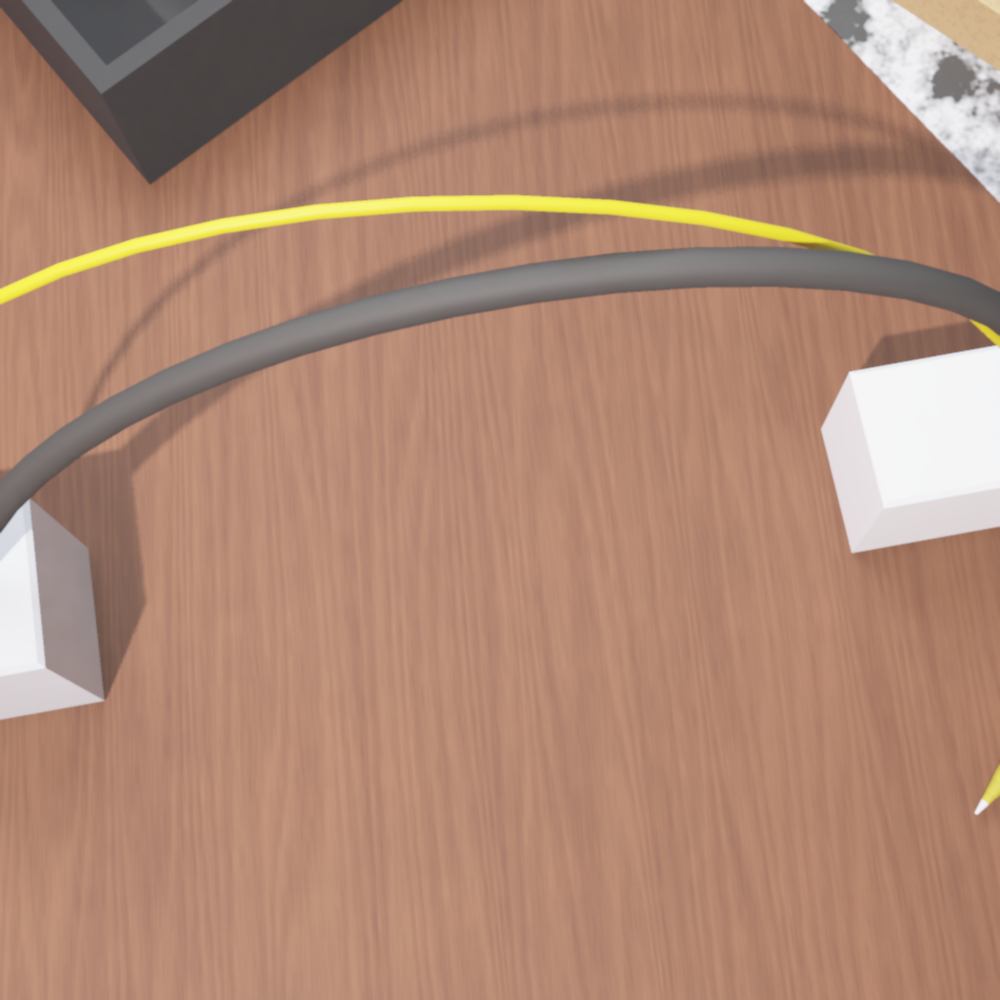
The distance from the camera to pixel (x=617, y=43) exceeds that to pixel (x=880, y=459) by 128 mm.
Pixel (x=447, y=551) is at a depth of 633 mm.
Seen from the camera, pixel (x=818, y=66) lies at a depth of 687 mm.
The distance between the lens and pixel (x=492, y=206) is 399 mm.
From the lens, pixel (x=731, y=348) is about 652 mm away.
